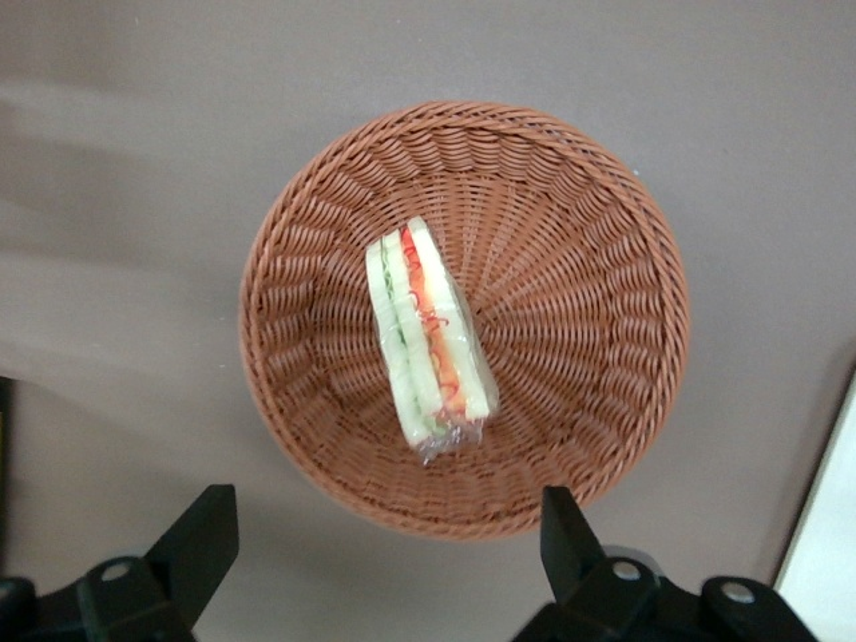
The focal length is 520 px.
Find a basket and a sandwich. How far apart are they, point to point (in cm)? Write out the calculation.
Basket: at (589, 335), depth ≈ 37.4 cm
Sandwich: at (428, 335), depth ≈ 29.5 cm
Gap in the image plane ≈ 11.5 cm
Depth gap = 37.4 − 29.5 = 7.9 cm
Total distance = √(gap in the image plane² + depth gap²) = √(11.5² + 7.9²) = 14.0 cm
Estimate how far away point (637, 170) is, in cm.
36.2
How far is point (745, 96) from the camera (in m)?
0.349
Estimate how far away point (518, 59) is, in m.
0.353
